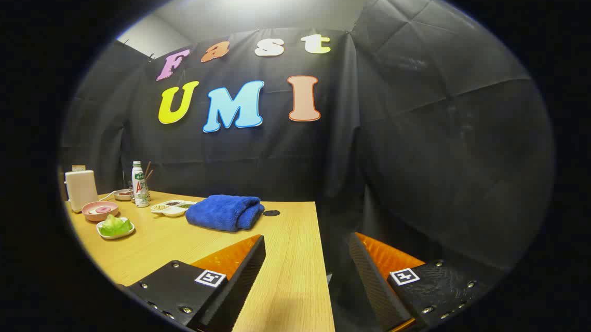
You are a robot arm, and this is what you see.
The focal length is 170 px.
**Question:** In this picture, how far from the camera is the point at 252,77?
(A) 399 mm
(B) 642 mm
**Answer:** B

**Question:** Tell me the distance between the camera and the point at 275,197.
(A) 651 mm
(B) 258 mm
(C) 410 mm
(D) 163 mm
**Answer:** A

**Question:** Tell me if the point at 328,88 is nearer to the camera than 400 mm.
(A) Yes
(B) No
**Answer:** B

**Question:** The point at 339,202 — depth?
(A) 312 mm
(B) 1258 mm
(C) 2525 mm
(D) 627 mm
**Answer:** D

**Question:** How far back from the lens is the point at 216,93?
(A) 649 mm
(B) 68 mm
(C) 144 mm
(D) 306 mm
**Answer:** A

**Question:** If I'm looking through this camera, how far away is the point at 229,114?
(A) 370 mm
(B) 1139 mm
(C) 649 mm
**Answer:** C

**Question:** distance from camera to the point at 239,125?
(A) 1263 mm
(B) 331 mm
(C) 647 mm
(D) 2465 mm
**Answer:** C

